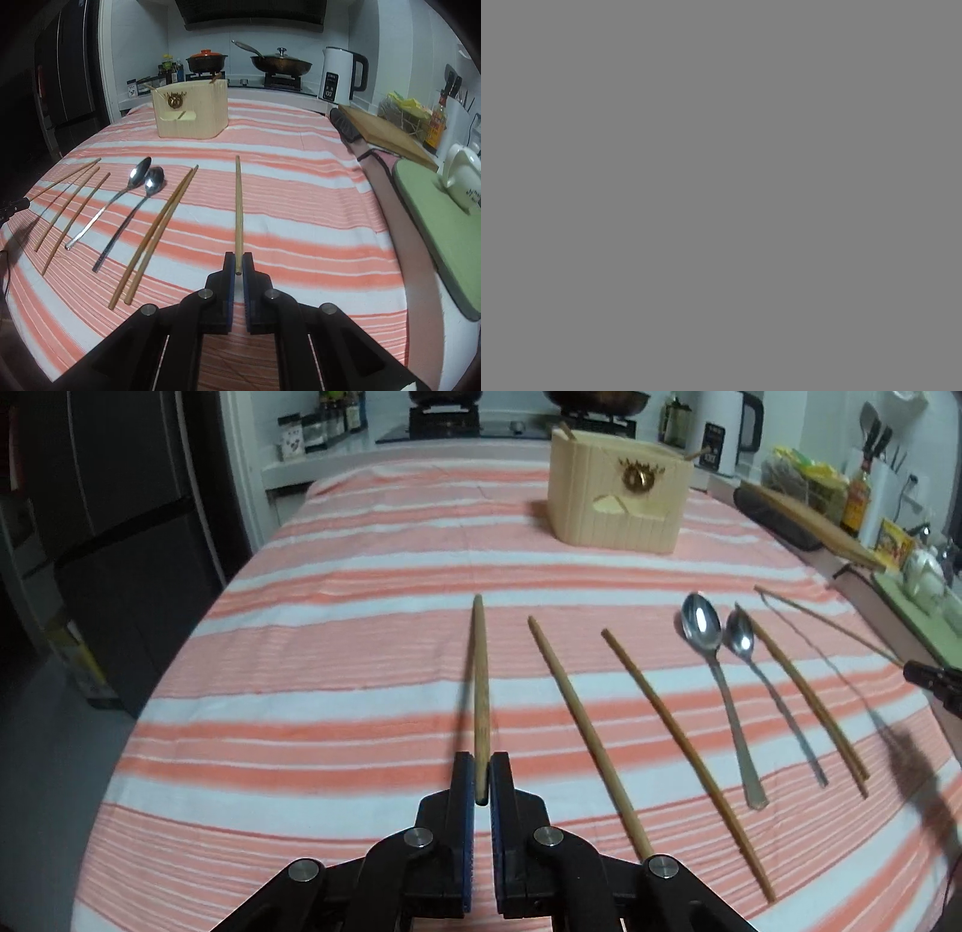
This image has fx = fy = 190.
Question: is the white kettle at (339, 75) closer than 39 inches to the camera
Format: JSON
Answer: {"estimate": true}

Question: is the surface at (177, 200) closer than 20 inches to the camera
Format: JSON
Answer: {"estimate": true}

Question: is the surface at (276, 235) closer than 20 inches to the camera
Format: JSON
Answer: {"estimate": true}

